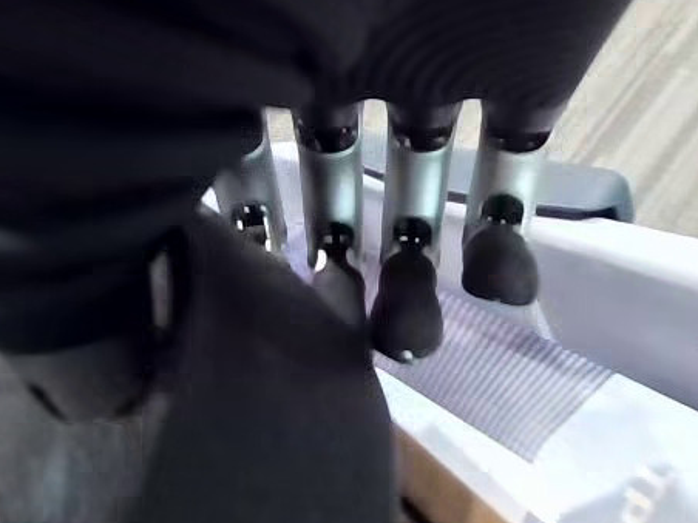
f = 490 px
how far away is the spot at (250, 522) from the camera in this shot
(Unit: cm) -> 7.0cm.
distance from camera to the spot at (47, 428), in cm? -> 8.7cm.
Quick one: depth of the spot at (152, 158), in cm? -> 6.2cm.
Find the depth of the spot at (553, 28). (Unit: cm) -> 7.5cm.
What is the distance between the camera and the spot at (162, 485), in cm? -> 6.8cm.
Compute the depth of the spot at (226, 280) in camera coordinates. (Unit: cm) -> 8.0cm.
What distance separates the spot at (254, 468) from the camera, in cm? -> 7.2cm.
What distance separates the spot at (162, 485) from the spot at (152, 158), in cm? -> 4.4cm.
